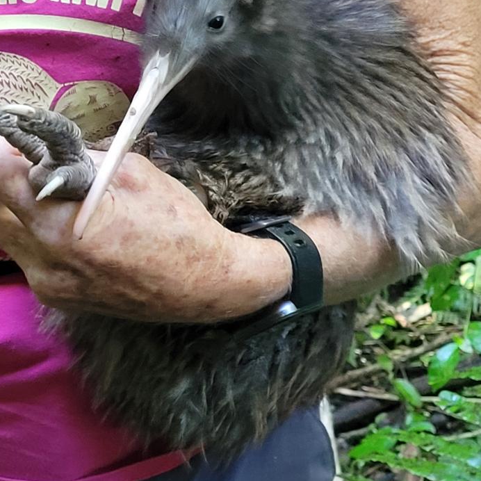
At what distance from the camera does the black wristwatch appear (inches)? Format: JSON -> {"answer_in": 26.2}
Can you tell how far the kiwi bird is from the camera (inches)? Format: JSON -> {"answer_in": 29.4}
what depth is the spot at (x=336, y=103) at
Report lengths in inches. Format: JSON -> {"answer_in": 29.2}
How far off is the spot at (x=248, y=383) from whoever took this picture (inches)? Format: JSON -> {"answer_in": 29.0}
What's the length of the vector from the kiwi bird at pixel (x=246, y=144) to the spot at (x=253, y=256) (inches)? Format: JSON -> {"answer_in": 4.5}
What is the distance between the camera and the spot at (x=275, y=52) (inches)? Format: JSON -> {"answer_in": 28.2}
